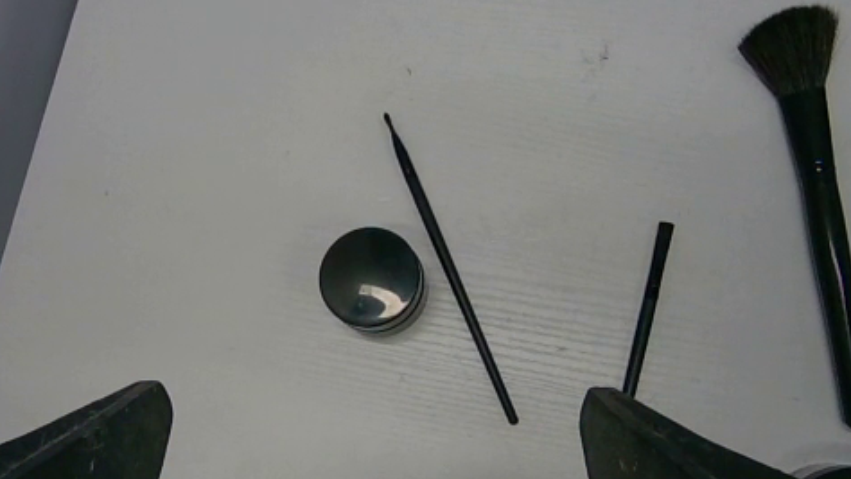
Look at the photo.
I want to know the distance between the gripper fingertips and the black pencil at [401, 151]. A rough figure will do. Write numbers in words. Nine inches.
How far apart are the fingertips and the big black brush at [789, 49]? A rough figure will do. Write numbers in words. Eleven inches.
